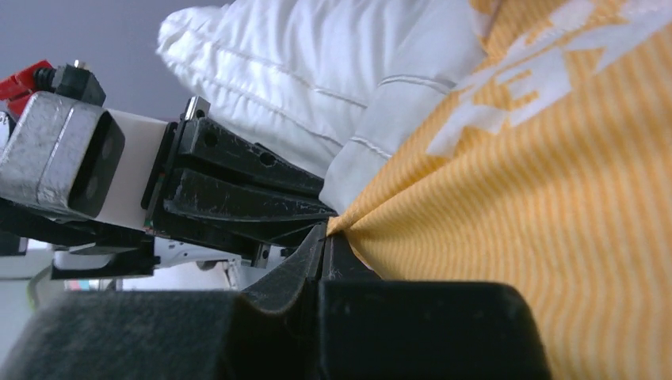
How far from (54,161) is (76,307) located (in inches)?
5.09

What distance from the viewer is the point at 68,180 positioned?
5.07 inches

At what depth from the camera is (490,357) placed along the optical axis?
29mm

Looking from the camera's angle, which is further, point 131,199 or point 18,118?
point 131,199

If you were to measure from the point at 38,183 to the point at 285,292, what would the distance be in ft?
0.378

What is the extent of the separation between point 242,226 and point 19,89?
115mm

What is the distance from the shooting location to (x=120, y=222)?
0.174 meters

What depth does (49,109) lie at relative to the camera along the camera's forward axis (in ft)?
0.426

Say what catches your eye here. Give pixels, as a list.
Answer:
- orange-yellow pillowcase [516, 182]

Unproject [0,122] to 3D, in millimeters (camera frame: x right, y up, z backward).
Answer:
(-133, 26, -133)

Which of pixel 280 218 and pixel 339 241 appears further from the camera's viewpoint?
pixel 280 218

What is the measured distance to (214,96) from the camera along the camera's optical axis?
29.9 cm

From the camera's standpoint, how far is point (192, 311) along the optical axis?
0.032 meters

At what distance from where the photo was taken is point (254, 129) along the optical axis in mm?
273

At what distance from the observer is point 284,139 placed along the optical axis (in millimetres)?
262

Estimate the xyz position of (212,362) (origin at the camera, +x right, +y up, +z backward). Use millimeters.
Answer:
(-11, -15, -29)

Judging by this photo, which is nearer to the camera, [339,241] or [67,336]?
[67,336]

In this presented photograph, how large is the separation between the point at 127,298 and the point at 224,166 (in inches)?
6.31
